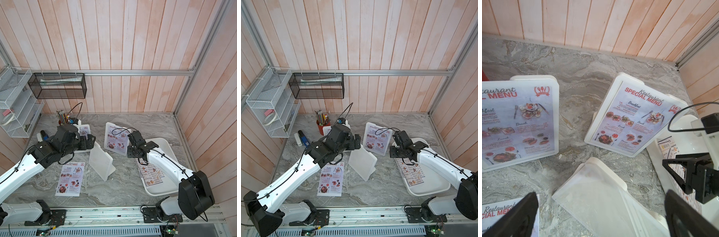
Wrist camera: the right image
The depth of pixel (689, 11) is 50.7 centimetres.
The camera depth at pixel (516, 228) is 7.1 centimetres.
Pixel (653, 172) has a depth from the camera of 41.7 centimetres.
